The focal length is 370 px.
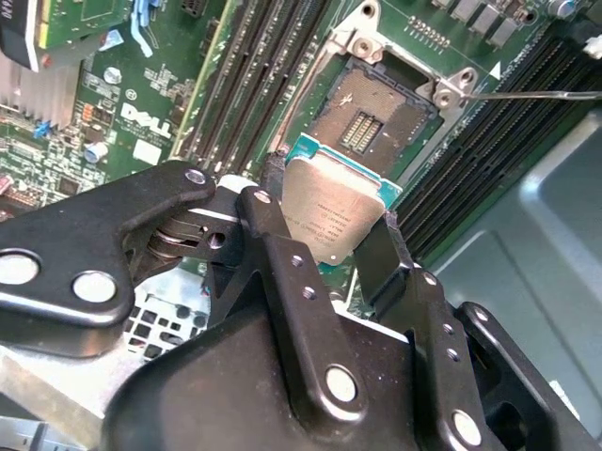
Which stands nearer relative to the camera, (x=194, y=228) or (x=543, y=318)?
(x=194, y=228)

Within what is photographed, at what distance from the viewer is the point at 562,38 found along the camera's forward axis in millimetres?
152

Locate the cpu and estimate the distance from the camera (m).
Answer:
(334, 211), 0.146 m

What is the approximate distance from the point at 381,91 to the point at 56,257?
15.6 cm

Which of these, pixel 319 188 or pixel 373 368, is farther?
pixel 319 188

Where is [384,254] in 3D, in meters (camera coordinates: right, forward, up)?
(0.031, 0.136, -0.011)

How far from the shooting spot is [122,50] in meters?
0.17

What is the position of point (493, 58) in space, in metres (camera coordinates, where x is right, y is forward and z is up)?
(0.088, 0.169, 0.076)

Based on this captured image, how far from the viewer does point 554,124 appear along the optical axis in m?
0.18

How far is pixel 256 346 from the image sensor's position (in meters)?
0.07

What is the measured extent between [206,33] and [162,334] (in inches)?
8.59

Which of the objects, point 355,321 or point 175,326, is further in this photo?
point 175,326

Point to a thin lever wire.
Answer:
[527, 94]

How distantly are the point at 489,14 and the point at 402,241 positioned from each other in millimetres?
103

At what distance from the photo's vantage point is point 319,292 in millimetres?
79

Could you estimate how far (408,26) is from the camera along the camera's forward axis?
16.2cm

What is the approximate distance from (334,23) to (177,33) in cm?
7.1

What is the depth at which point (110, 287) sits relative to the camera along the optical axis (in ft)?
0.20

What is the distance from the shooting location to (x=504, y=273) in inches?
7.46
